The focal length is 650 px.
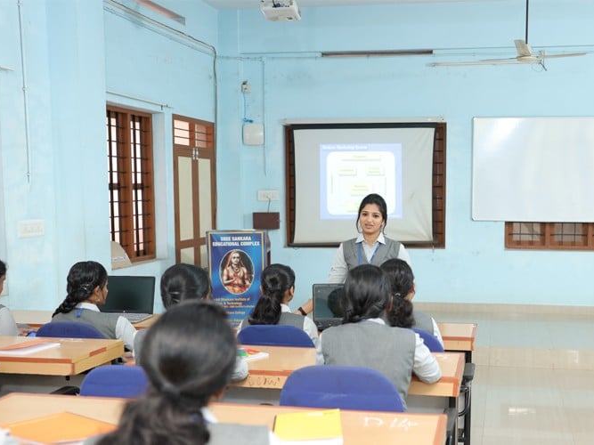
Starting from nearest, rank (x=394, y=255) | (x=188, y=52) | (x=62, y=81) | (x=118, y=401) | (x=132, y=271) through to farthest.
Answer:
(x=118, y=401) < (x=394, y=255) < (x=62, y=81) < (x=132, y=271) < (x=188, y=52)

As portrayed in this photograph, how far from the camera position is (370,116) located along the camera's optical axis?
7.67 metres

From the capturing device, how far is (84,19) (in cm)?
492

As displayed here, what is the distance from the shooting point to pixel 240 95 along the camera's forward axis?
791 cm

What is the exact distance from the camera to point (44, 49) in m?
4.78

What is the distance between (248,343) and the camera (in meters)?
3.23

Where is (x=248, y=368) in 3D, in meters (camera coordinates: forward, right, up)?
(2.70, -0.20, -0.61)

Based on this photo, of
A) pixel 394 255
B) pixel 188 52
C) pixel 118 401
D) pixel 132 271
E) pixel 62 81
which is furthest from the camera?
pixel 188 52

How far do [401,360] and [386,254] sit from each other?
1723 mm

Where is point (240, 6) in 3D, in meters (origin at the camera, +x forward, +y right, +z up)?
(7.68, -0.66, 2.56)

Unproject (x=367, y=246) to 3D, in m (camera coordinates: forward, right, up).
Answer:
(4.12, 0.45, -0.15)

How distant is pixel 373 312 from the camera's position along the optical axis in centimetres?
236

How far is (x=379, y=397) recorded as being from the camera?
210 centimetres

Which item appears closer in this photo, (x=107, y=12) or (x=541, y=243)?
(x=107, y=12)

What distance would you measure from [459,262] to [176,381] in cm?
680

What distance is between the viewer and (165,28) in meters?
6.43

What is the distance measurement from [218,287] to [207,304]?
5.18m

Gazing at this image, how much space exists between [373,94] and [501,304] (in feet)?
9.42

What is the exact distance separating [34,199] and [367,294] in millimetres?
3198

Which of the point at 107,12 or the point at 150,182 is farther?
the point at 150,182

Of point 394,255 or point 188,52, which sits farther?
point 188,52

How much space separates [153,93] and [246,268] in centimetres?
193

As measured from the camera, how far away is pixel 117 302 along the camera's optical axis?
424cm
